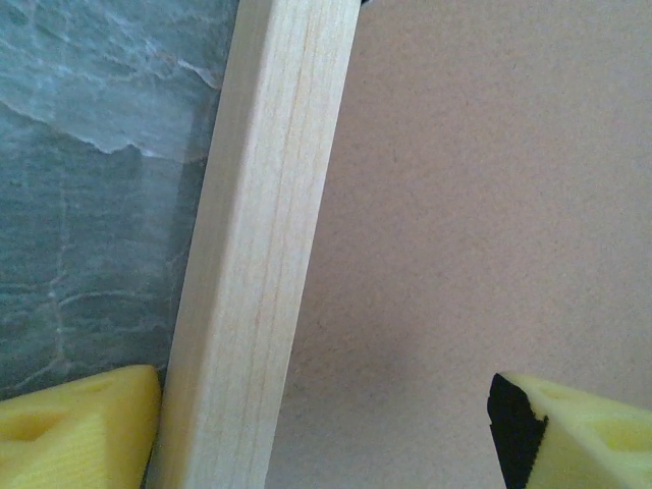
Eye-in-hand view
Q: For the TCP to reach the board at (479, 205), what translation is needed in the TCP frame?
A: Estimate: 5.6 centimetres right, 2.2 centimetres up and 7.0 centimetres forward.
